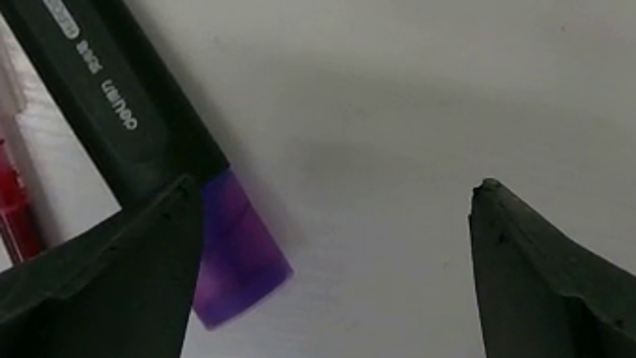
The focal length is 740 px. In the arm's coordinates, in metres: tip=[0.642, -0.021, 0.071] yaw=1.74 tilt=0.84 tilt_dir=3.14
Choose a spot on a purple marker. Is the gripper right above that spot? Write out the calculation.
Purple marker: pixel (103, 72)
Where the gripper would land: (309, 165)
Gap right in the picture ≈ -0.050 m
Gap up in the picture ≈ 0.025 m
Picture right, in the arm's axes = (cos(yaw), sin(yaw)) = (cos(1.74), sin(1.74)) = (-0.168, 0.986)
Picture up, in the arm's axes = (-sin(yaw), cos(yaw)) = (-0.986, -0.168)
Move = gap right × picture right + gap up × picture up = -0.050 × (-0.168, 0.986) + 0.025 × (-0.986, -0.168) = (-0.016, -0.054) m
Target = tip + move = (0.642, -0.021) + (-0.016, -0.054) = (0.626, -0.075) m
Distance to move = √((-0.016)² + (-0.054)²) = 0.056 m
Lined up (within 0.02 m)? 0.056 ≥ 0.02, so no
